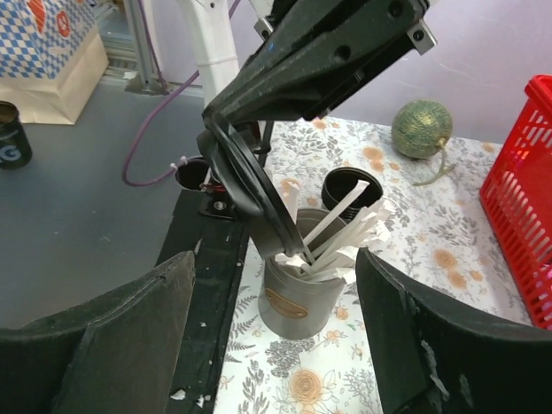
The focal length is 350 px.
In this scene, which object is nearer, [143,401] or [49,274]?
[143,401]

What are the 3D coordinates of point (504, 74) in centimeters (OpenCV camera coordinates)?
(51.0, -29.6, 76.8)

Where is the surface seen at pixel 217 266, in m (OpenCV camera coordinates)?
(-0.091, 0.093, 0.542)

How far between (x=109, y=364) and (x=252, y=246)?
0.497 meters

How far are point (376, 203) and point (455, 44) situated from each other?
23.41 inches

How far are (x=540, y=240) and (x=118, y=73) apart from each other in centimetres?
96.6

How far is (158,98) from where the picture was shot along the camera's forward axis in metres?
0.830

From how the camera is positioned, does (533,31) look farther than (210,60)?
Yes

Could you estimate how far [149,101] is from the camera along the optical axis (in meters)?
0.819

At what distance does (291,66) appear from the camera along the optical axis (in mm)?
189

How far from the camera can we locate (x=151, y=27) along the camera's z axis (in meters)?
0.764

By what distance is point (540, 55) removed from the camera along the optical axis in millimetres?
732

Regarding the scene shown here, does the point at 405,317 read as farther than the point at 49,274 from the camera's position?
No

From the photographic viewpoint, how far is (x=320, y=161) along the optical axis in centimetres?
72.8

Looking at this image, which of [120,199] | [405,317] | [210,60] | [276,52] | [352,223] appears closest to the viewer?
[405,317]

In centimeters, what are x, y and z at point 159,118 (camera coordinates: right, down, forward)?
(-25.8, -19.7, 77.9)

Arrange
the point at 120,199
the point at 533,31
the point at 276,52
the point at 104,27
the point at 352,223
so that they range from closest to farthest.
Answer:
the point at 276,52 < the point at 352,223 < the point at 120,199 < the point at 533,31 < the point at 104,27

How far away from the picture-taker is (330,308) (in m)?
0.435

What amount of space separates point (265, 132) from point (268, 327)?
1.468 feet

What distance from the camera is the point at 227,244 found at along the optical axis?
571 millimetres

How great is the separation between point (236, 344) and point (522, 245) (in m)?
0.477

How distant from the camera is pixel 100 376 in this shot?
0.071 meters

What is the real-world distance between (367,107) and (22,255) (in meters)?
0.778
